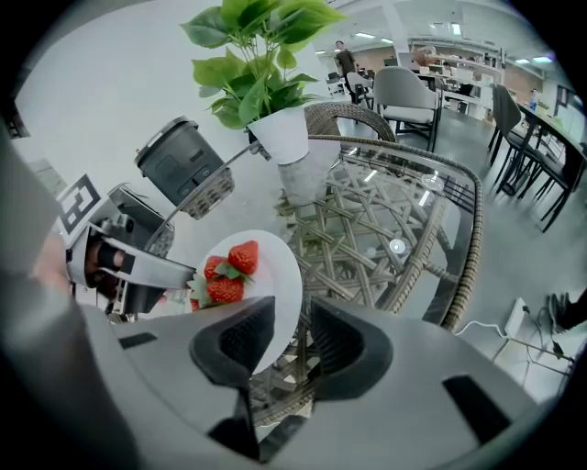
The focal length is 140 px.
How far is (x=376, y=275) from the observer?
110 millimetres

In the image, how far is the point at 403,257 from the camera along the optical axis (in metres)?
0.107

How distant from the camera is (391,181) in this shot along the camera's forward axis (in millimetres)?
155

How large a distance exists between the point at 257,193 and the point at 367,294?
0.239 m

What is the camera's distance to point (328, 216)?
0.542 ft

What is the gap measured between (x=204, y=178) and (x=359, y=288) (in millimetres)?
1291

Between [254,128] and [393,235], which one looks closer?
[393,235]

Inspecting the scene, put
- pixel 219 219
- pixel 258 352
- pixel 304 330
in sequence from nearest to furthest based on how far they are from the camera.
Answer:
pixel 258 352 → pixel 304 330 → pixel 219 219

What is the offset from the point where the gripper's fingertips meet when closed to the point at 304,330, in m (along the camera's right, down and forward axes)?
(0.016, 0.033, 0.001)

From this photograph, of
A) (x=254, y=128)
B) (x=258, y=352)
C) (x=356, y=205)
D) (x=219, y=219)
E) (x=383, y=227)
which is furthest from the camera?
(x=219, y=219)

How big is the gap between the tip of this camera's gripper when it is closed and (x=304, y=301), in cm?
2.6

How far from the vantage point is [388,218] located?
13.2 cm

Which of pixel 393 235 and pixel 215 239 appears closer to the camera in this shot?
pixel 393 235

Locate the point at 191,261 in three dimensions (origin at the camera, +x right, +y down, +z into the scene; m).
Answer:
(-0.191, 0.054, 0.223)

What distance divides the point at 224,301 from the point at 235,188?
26.9cm

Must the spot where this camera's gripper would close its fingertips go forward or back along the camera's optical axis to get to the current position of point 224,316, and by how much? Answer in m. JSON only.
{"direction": "back", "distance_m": 0.038}

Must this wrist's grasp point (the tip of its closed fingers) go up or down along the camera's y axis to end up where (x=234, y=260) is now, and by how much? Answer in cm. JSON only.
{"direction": "up", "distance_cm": 2.6}

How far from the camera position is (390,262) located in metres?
0.110

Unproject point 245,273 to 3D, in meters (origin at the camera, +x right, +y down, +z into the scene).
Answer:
(-0.051, 0.043, 0.140)

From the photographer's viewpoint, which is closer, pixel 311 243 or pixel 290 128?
pixel 311 243

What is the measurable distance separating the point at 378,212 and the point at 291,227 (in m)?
0.106

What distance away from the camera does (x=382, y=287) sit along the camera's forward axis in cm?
10.2

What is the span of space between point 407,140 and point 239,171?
184.8 cm

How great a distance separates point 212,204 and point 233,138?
4.935 feet

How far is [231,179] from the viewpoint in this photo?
0.356 meters

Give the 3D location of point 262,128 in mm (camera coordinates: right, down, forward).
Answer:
(-50, -171, 193)

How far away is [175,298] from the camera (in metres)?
0.185
